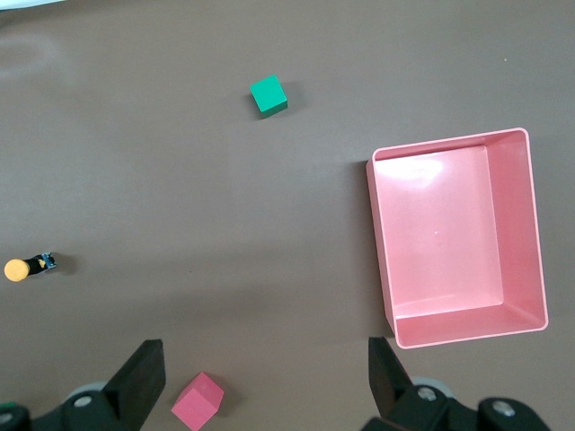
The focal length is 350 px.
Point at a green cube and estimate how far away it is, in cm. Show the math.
Location: (268, 93)
Edge pixels: (262, 80), (277, 112)
Size in the image = sqrt((277 - 262)^2 + (112 - 80)^2) = 35 px
Actual size: about 5.9 cm
Distance = focal length * actual size / size in the image = 350 * 5.9 / 35 = 59.0 cm
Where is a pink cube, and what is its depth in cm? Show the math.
Location: (199, 403)
Edge pixels: (185, 389), (212, 415)
Size in the image = sqrt((212 - 185)^2 + (415 - 389)^2) = 37 px
Actual size: about 6.6 cm
Distance = focal length * actual size / size in the image = 350 * 6.6 / 37 = 62.4 cm
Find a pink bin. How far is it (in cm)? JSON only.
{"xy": [454, 199], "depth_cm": 63.2}
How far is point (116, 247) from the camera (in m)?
0.65
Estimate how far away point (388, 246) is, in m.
0.64
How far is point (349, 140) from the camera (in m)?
0.63
